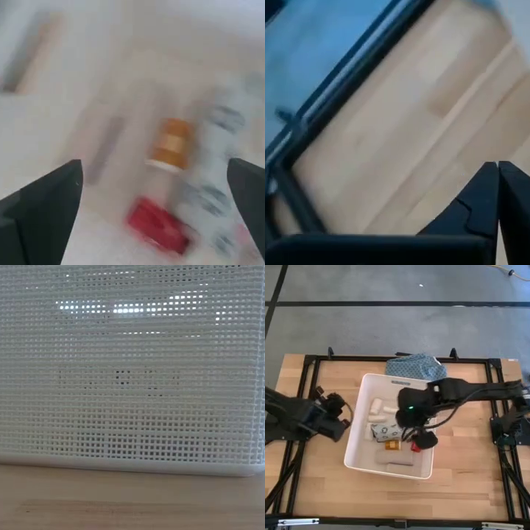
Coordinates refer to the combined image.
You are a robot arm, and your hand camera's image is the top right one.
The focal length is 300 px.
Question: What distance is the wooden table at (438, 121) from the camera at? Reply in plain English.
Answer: It's 0.348m away.

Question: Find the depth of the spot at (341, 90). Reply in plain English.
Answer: Estimated at 0.442m.

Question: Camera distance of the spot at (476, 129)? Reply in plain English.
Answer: It's about 0.316m away.

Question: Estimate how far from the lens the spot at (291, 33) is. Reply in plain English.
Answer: 2.509m or so.

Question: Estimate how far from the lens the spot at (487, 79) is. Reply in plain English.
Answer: 0.329m or so.

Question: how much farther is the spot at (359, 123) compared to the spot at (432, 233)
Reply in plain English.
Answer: Just about 0.358m.

